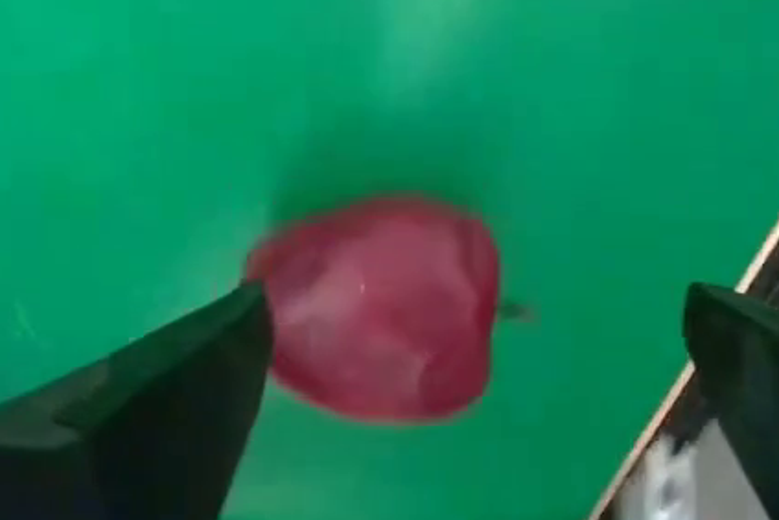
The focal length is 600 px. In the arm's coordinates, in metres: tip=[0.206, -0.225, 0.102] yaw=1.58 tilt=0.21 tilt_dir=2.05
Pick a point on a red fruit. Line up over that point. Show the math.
Red fruit: at (378, 308)
Spot straight below the gripper: (442, 245)
Gap right in the picture ≈ -0.017 m
Gap up in the picture ≈ -0.012 m
Picture right, in the arm's axes = (cos(yaw), sin(yaw)) = (cos(1.58), sin(1.58)) = (-0.009, 1.000)
Picture up, in the arm's axes = (-sin(yaw), cos(yaw)) = (-1.000, -0.009)
Move = gap right × picture right + gap up × picture up = -0.017 × (-0.009, 1.000) + (-0.012) × (-1.000, -0.009) = (0.012, -0.017) m
New position = tip + move = (0.206, -0.225) + (0.012, -0.017) = (0.218, -0.242) m
Length of the move = √(0.012² + (-0.017)²) = 0.021 m
Lined up to begin with (within 0.02 m)? 0.021 ≥ 0.02, so no
